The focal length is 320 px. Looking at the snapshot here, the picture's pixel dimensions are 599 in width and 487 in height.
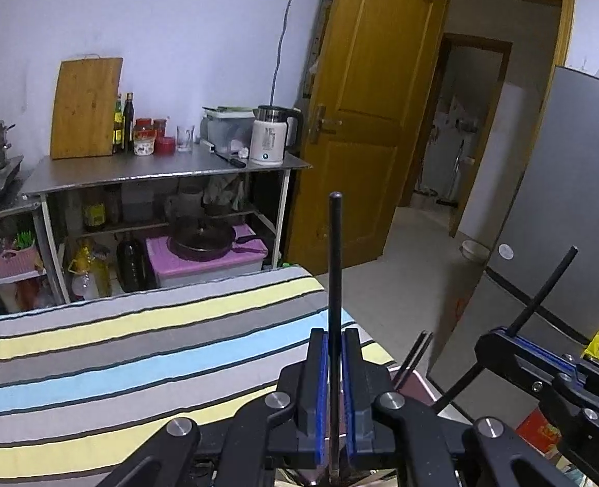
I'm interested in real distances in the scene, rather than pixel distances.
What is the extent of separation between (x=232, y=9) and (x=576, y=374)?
1.715 m

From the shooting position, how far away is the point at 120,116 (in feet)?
3.850

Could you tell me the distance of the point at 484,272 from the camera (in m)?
1.003

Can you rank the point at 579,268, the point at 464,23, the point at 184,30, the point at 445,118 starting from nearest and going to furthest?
the point at 579,268
the point at 184,30
the point at 464,23
the point at 445,118

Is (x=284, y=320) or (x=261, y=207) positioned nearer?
(x=284, y=320)

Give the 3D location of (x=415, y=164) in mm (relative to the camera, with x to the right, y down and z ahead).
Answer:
(1230, -865, 3182)

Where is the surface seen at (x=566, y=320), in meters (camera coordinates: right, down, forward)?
(0.846, 0.245, 0.727)

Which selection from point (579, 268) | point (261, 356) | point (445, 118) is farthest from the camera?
point (445, 118)

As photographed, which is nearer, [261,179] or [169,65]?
[169,65]

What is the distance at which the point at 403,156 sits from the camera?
6.115 ft

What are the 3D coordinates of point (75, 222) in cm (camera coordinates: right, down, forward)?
(-101.2, -10.1, 116.3)

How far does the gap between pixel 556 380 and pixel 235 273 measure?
53.63 inches

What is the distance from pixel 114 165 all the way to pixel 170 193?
398mm

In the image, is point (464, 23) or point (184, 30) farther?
point (464, 23)

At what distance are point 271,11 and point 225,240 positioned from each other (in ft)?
3.899

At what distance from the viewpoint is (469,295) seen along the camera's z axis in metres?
1.981

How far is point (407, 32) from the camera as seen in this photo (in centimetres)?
136.5

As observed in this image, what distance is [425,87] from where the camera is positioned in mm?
1656

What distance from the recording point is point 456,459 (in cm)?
5.7

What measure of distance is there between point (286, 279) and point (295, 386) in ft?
1.804

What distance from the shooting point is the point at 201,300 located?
0.540 meters

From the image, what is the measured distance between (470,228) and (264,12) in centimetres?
256.0

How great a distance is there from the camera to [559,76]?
2.082 feet
